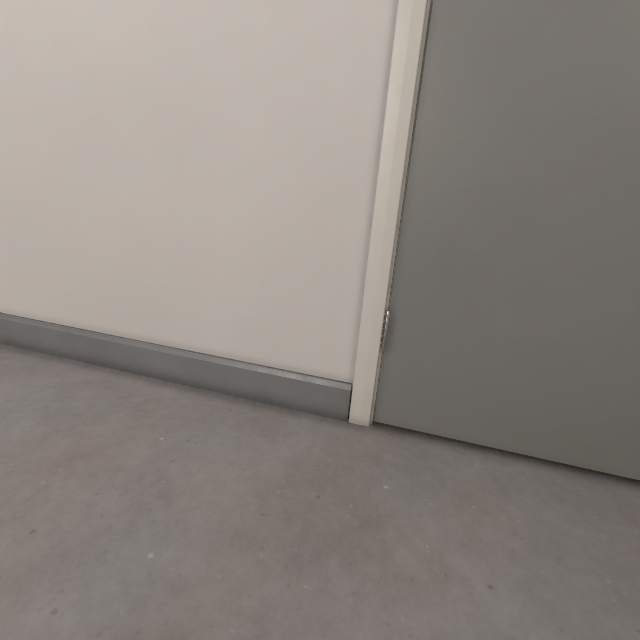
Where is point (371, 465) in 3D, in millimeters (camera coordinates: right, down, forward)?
(108, 304, 818)

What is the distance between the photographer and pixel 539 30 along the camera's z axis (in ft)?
2.208

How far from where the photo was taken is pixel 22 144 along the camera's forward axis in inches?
40.54

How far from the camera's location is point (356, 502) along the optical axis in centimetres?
71.5

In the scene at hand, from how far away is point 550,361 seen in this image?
2.669 ft

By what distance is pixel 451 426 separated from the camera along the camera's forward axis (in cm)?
91.3

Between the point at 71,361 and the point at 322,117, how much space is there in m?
0.984

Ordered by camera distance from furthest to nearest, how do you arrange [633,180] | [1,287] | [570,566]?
[1,287] > [633,180] > [570,566]

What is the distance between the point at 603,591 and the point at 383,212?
2.388 ft

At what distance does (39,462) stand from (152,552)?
0.336 metres

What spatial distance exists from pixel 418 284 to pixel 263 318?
381 mm

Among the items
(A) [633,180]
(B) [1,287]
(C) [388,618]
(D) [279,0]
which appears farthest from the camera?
(B) [1,287]

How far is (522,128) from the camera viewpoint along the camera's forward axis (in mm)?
718

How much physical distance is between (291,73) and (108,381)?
34.94 inches

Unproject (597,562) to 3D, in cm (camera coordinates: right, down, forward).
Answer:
(44.8, 39.2, 63.2)

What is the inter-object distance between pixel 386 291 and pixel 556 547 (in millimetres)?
547

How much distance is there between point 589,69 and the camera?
669 millimetres

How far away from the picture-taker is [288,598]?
536 millimetres

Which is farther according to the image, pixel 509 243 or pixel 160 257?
pixel 160 257

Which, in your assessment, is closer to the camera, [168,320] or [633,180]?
[633,180]

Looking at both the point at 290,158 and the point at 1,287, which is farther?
the point at 1,287

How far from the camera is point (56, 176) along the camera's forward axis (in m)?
1.027

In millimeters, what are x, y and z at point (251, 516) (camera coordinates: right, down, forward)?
(-116, 334, 665)
